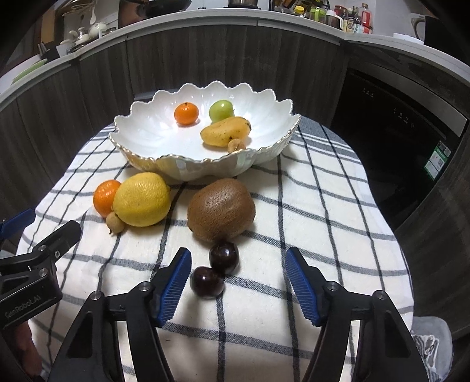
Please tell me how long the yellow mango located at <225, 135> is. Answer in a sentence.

I'd say 7.3cm.

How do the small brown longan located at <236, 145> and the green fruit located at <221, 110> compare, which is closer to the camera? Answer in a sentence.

The small brown longan is nearer.

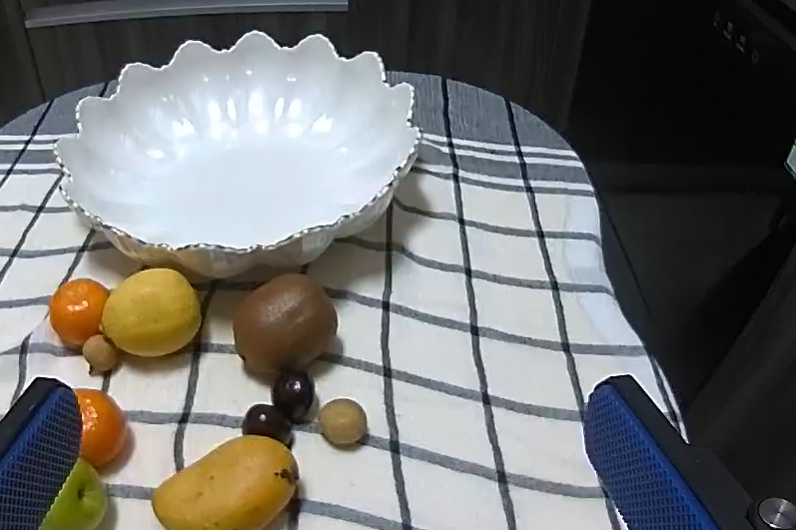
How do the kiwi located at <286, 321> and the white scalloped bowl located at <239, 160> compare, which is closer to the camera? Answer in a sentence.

The kiwi is nearer.

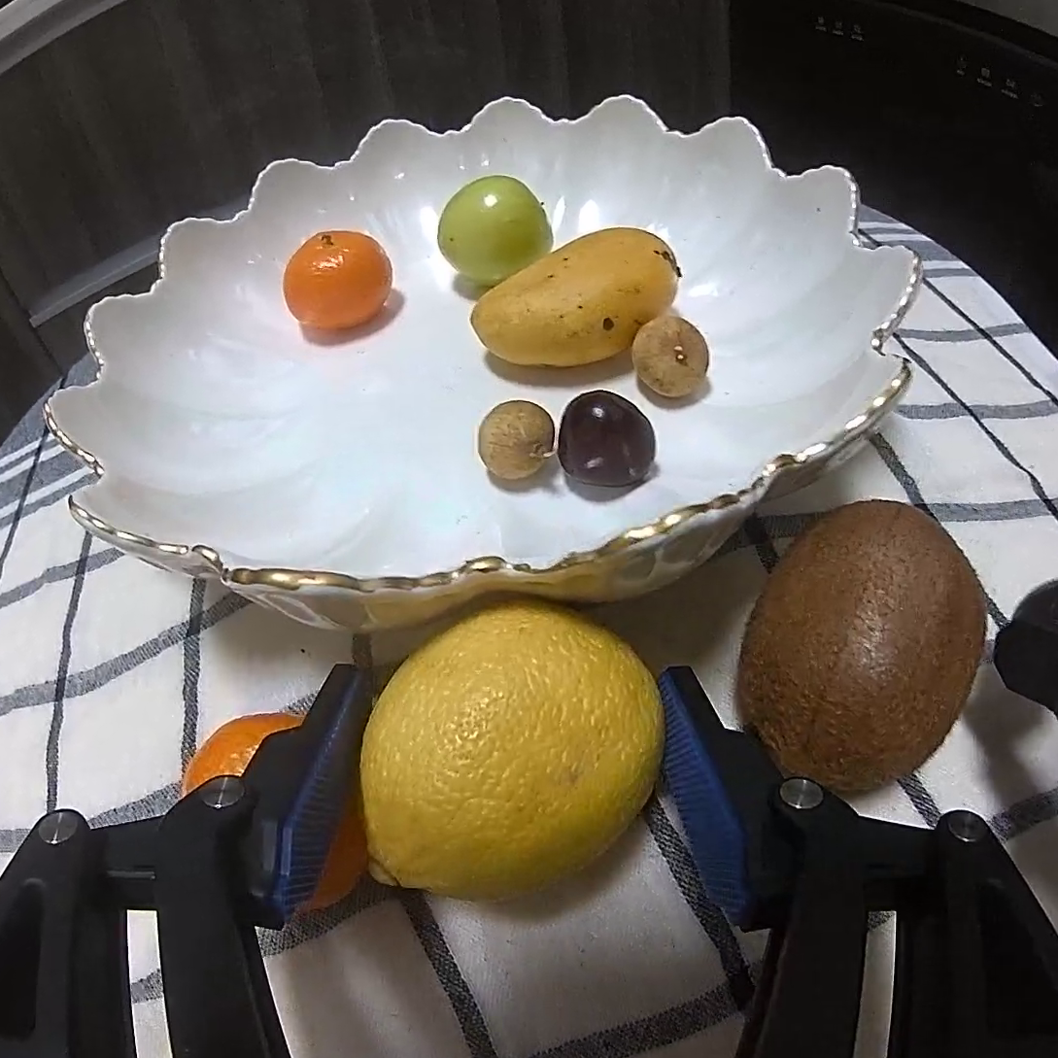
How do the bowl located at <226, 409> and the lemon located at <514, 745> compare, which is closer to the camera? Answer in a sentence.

The lemon is nearer.

